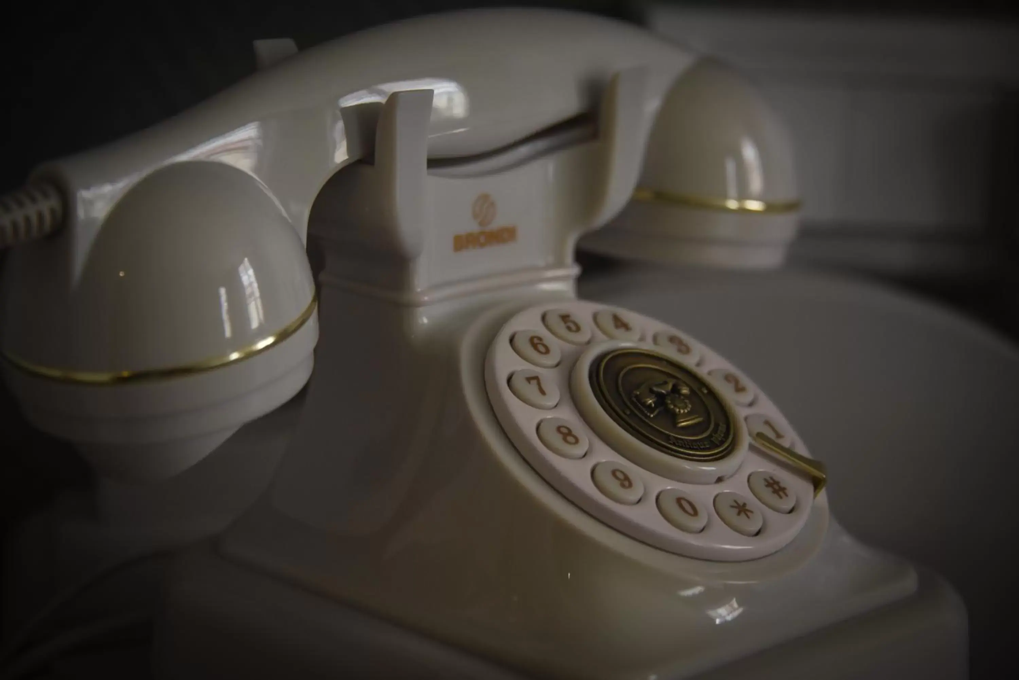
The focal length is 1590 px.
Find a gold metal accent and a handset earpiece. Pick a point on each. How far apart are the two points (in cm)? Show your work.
Gold metal accent: at (716, 203), depth ≈ 48.3 cm
Handset earpiece: at (709, 179), depth ≈ 48.2 cm
Offset across the image ≈ 0.7 cm
Depth offset = 48.3 − 48.2 = 0.1 cm
Total distance = √(offset across the image² + depth offset²) = √(0.7² + 0.1²) = 0.7 cm
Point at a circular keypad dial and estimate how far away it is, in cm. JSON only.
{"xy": [647, 429], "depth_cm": 40.7}
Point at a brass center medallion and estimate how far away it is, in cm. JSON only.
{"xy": [663, 405], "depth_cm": 41.7}
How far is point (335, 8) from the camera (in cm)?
51.1
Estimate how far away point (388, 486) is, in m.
0.407
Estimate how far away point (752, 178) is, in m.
0.486
